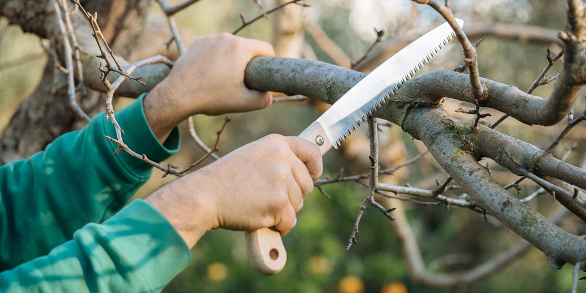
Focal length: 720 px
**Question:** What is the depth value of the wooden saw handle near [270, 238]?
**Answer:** 632 millimeters.

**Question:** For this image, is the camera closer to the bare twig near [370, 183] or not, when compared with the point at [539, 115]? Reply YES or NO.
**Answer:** NO.

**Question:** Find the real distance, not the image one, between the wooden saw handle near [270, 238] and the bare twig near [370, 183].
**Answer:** 109 millimeters.

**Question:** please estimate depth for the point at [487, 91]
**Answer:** 588 millimeters.

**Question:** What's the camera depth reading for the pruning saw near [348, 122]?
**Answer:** 689 millimeters.

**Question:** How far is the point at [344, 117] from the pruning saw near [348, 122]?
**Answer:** 9 millimeters.

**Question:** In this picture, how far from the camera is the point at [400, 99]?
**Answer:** 663 millimeters.

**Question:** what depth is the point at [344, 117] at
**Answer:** 684 millimeters.

